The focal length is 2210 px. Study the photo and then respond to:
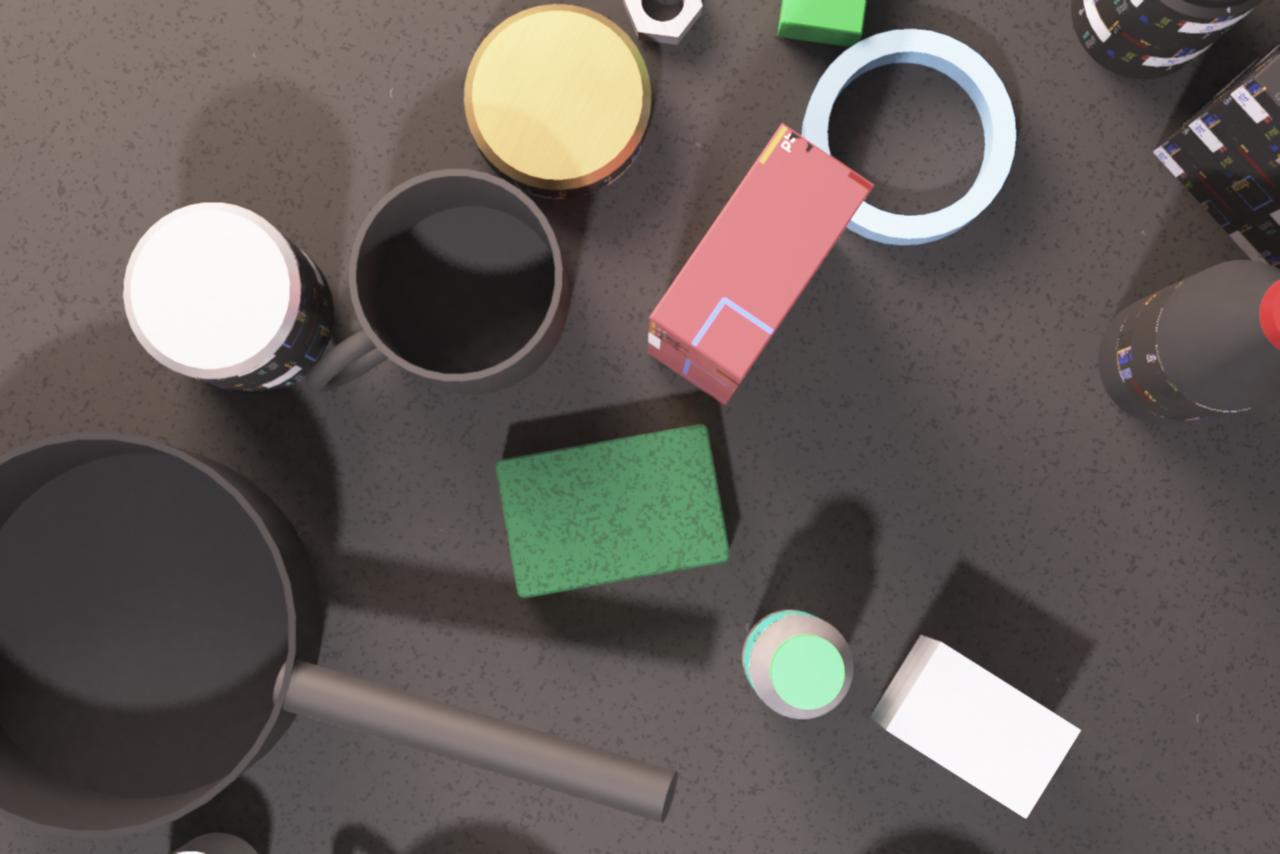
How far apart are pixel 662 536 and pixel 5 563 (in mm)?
304

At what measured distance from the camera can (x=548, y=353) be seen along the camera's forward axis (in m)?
1.012

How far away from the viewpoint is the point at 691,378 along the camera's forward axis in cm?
100.2

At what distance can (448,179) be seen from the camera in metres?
0.947

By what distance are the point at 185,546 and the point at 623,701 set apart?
214 millimetres

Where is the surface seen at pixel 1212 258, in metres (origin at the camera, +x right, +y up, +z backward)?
(0.267, 0.079, -1.028)

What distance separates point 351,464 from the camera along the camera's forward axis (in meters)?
1.024

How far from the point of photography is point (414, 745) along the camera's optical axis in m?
0.917

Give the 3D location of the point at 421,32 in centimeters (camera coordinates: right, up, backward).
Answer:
(-10.2, 18.5, -103.3)

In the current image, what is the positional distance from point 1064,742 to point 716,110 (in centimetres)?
33.0

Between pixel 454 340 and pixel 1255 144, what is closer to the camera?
pixel 1255 144

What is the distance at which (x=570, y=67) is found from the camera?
3.271 feet

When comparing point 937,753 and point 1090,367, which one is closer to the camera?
point 937,753

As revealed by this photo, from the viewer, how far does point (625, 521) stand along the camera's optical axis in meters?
0.990

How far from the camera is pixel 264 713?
101.4cm

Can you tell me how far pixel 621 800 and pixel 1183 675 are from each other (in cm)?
28.9
